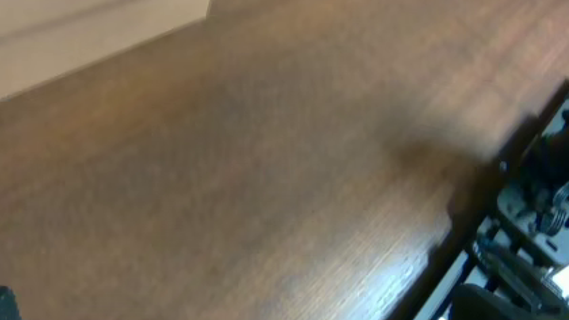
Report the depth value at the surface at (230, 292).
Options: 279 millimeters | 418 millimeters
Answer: 279 millimeters
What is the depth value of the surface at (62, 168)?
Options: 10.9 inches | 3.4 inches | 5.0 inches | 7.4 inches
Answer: 10.9 inches
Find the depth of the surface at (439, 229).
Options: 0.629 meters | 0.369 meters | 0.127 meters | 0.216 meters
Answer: 0.369 meters
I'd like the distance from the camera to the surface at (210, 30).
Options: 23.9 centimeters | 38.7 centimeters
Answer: 38.7 centimeters
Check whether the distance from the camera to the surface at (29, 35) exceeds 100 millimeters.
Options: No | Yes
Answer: Yes
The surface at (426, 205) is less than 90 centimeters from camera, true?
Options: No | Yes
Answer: Yes
